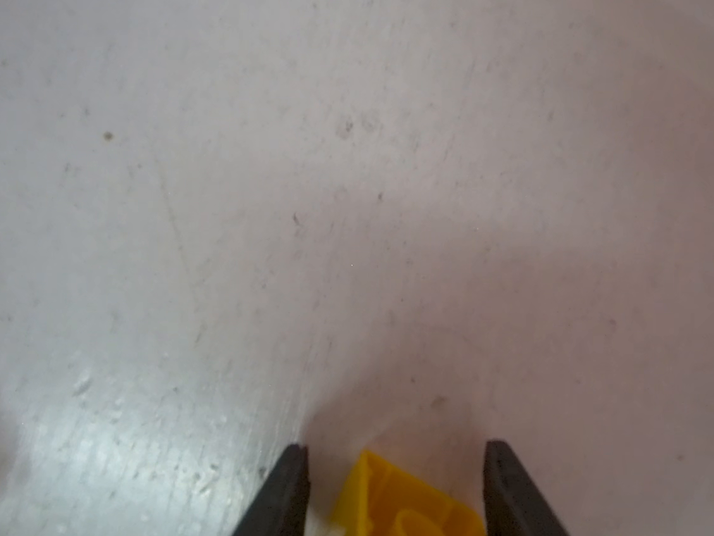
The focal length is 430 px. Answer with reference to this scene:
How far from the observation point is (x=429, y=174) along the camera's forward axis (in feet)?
0.32

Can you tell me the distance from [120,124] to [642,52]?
0.394ft

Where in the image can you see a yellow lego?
(407, 531)

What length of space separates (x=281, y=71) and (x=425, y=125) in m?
0.03

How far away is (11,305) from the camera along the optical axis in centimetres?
10.0

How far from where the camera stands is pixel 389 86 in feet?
0.31

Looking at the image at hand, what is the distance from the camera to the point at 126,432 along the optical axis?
10.4 centimetres

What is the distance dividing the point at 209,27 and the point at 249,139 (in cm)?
2.4

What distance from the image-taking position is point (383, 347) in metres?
0.10

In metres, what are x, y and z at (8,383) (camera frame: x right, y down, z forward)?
(-0.076, 0.023, 0.103)

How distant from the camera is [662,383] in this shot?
0.10 m

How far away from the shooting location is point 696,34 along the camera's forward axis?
0.09 m

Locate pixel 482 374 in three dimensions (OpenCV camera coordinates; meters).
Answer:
(0.030, 0.023, 0.102)

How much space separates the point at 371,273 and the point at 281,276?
0.02 m

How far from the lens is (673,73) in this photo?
3.58 inches
